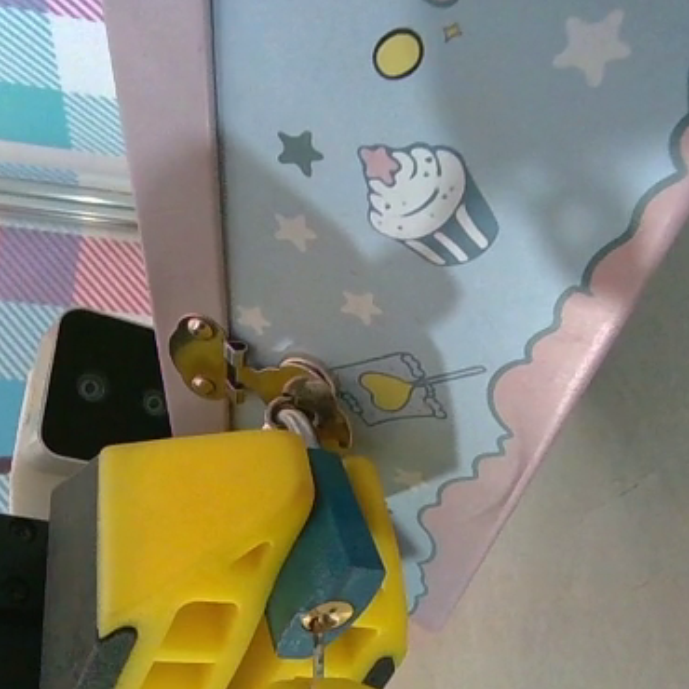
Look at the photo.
What's the actual width across the cupcake located at (427,205)? (in mm) No need to be exact. Say it as you would aloud.
fifteen millimetres
